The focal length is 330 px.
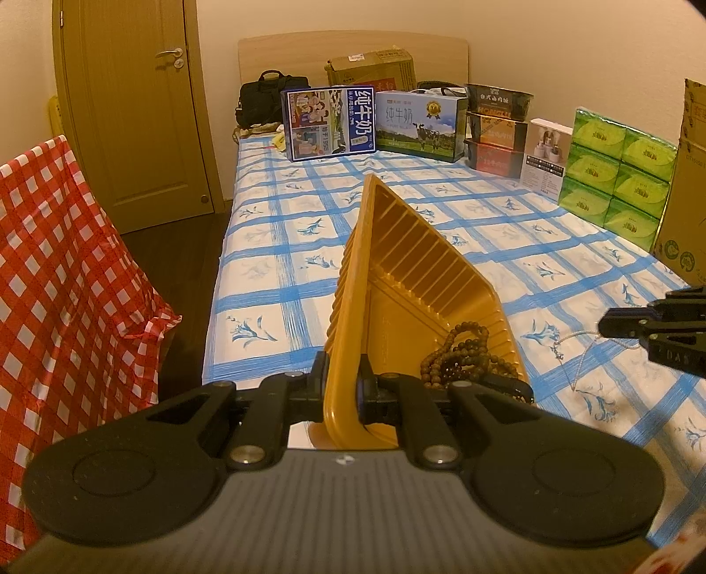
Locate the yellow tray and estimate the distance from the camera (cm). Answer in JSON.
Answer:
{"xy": [411, 282], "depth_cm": 35.8}

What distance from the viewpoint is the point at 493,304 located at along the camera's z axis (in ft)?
1.154

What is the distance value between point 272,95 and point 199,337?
3.918 ft

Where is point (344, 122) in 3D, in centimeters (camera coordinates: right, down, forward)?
(0.3, -49.1, 95.4)

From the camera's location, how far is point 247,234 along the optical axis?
569 mm

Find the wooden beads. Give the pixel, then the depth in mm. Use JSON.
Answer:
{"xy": [459, 353], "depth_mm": 274}

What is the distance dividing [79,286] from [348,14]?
1.811 metres

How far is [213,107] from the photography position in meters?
1.550

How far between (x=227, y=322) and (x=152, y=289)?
61.0cm

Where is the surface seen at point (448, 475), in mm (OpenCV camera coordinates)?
(20, 38, 53)

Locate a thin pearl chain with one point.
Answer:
[578, 349]

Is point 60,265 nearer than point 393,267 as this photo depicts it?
No

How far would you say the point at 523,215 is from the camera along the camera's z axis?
0.625 metres

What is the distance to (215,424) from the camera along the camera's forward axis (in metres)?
0.072

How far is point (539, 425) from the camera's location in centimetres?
6.3

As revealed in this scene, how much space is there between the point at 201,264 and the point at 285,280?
1.125 meters

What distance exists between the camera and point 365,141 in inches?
39.64

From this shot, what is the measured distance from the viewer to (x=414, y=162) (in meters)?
0.927

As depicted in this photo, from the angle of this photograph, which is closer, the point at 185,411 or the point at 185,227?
the point at 185,411

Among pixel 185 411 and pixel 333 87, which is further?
pixel 333 87
